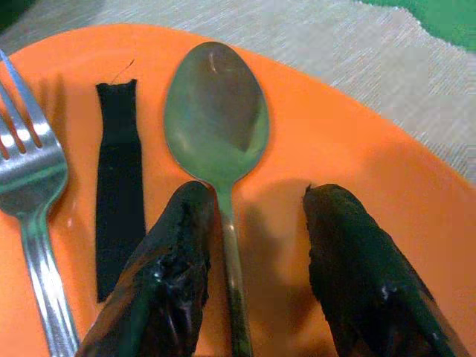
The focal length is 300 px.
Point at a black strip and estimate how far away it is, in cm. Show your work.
Position in the image: (118, 187)
Edges: (97, 190), (143, 190)
Size in pixels = 143 - 97 = 46 px
Actual size ≈ 1.6 cm
Depth = focal length · actual size / size in pixels = 300 · 1.6 / 46 = 10.4 cm
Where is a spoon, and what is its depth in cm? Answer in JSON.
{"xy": [215, 126], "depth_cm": 11.5}
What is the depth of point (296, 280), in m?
0.09
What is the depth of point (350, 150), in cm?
11.3
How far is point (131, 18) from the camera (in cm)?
15.4
